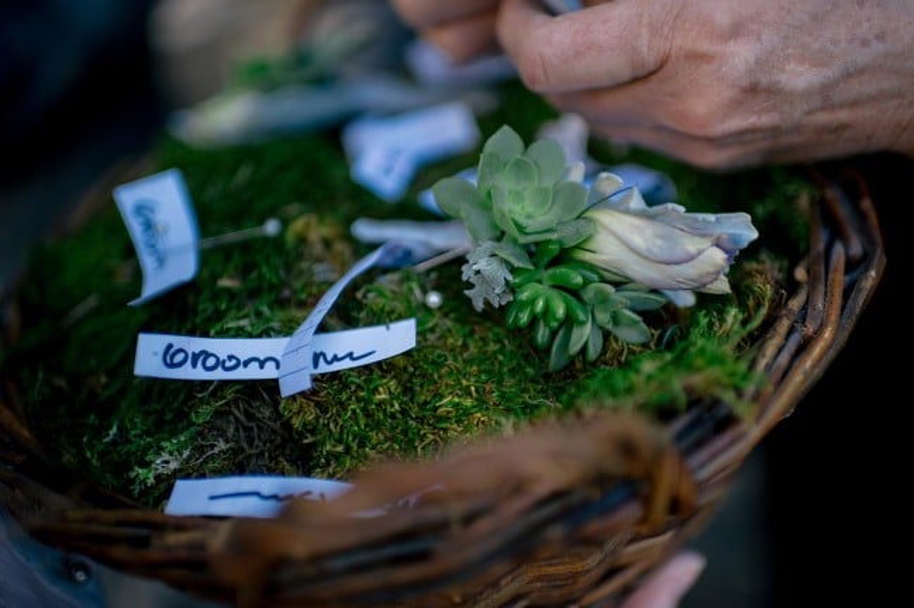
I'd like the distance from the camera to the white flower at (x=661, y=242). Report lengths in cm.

about 31.2 cm

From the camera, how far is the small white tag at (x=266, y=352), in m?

about 0.334 m

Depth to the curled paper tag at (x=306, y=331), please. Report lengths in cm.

about 32.7 cm

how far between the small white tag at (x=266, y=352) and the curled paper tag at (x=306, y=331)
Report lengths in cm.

about 1.5 cm

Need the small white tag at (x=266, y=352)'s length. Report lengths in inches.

about 3.1 in

